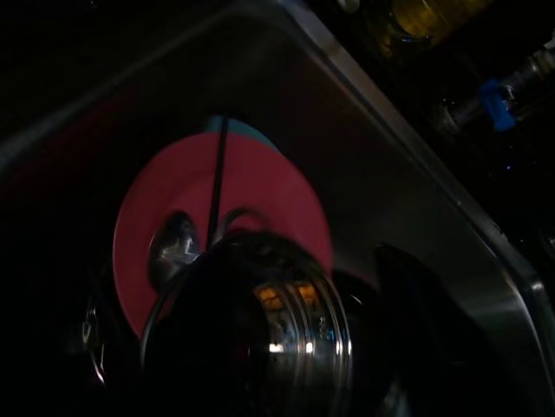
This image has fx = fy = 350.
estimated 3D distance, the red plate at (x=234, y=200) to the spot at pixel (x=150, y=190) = 3 inches
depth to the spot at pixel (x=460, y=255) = 18 inches
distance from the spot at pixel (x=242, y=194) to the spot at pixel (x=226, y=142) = 2 inches
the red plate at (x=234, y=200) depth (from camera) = 12 inches
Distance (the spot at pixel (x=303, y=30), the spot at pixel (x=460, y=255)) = 13 inches
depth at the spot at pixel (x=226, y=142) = 13 inches
